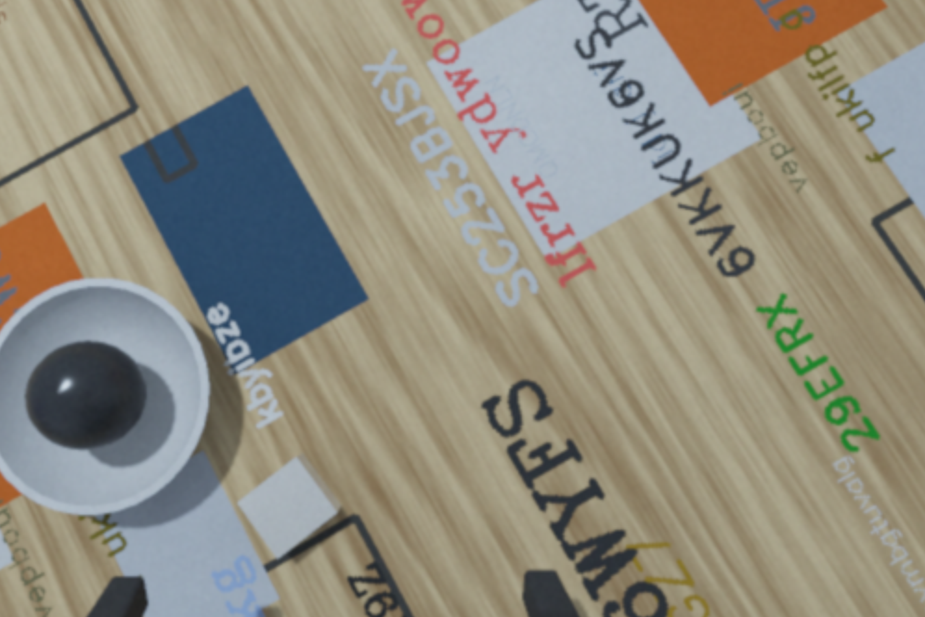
Question: Tell me how to nudge the arm so it's aiming right at the ball seen at <86, 394>. No need to be exact. Reply in plain English.
Answer: To center the ball seen at <86, 394> on the tool axis, the gripper moves 3 in to the left and 1 in up.

Question: Where's the block seen at <290, 506> relative to the claw, left or right? Reply in plain English.
Answer: With respect to the fingers, the block seen at <290, 506> is located on the left.

Question: Would you say the point at <697, 484> is less than 13 in from the gripper's fingertips?
Answer: Yes

